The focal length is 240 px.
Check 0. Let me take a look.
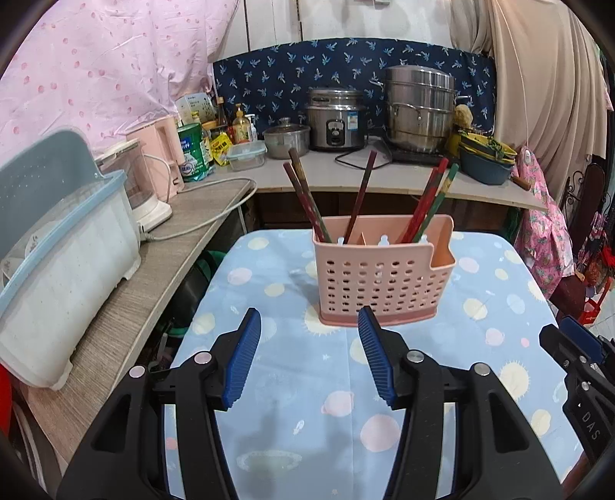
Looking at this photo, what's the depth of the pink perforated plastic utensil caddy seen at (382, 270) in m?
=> 0.265
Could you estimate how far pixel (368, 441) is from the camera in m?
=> 0.198
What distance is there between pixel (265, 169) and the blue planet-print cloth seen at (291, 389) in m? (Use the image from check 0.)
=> 0.709
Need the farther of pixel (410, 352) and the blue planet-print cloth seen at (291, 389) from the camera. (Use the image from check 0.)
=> blue planet-print cloth seen at (291, 389)
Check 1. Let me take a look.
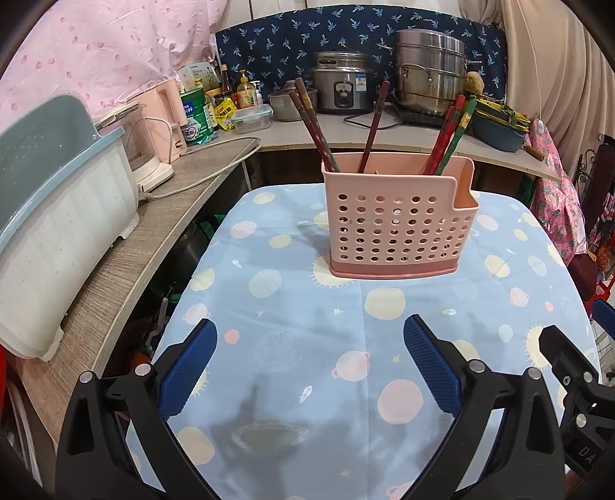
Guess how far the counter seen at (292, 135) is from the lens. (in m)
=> 0.662
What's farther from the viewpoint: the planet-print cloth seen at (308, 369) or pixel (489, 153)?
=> pixel (489, 153)
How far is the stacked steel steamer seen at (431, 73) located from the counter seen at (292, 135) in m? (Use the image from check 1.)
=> 0.515
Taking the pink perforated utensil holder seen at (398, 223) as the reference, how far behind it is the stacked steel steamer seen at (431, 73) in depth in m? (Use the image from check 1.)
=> 0.288
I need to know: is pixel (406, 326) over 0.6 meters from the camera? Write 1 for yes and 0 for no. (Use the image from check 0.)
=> 0
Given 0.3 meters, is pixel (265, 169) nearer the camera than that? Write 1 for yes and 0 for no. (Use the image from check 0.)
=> 0
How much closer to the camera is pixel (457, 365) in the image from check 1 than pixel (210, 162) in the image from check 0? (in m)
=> 0.840
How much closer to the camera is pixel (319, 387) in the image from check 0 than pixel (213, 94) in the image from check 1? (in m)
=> 0.567
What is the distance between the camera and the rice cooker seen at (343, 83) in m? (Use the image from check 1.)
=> 0.697
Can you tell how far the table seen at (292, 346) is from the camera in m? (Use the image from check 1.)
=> 0.248
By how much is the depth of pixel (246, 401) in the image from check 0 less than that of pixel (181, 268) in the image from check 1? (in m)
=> 0.287
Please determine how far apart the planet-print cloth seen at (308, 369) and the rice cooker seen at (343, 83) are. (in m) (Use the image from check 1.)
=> 0.876
